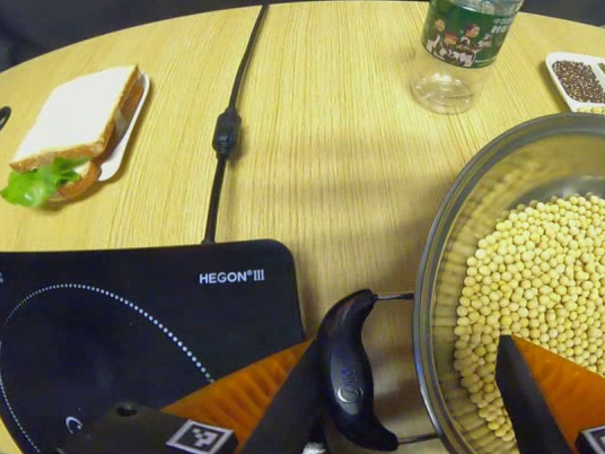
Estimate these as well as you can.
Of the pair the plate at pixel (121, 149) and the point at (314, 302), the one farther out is the plate at pixel (121, 149).
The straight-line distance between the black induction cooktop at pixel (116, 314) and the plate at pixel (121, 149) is 0.16 meters.
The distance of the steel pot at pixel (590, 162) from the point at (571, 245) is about 0.07 meters.
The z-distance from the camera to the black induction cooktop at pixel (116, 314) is 0.16 meters.
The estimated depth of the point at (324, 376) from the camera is 0.13 meters.
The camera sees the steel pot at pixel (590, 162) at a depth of 0.17 meters.
